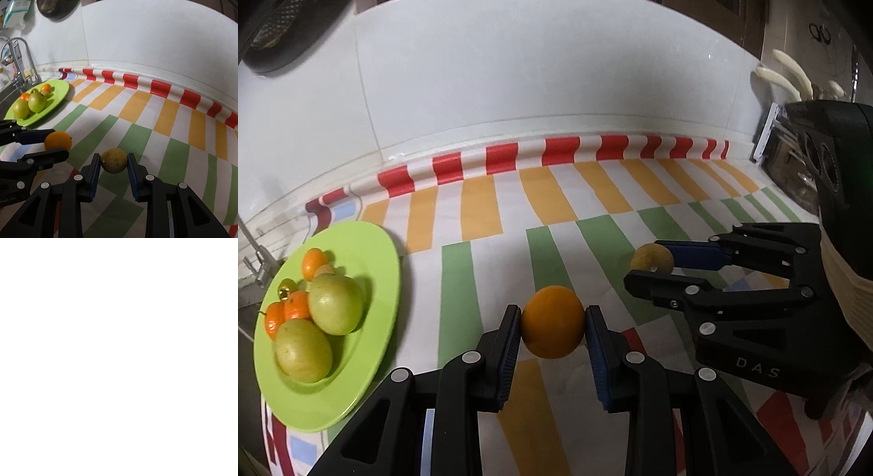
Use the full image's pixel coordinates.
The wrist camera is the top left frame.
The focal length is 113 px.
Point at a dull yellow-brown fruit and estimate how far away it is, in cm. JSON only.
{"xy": [114, 160], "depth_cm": 10.4}
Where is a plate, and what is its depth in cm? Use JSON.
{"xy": [61, 89], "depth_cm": 27.6}
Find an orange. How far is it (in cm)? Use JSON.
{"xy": [58, 140], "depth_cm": 11.7}
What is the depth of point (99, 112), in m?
0.22
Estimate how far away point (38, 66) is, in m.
0.46
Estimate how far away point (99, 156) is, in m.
0.12
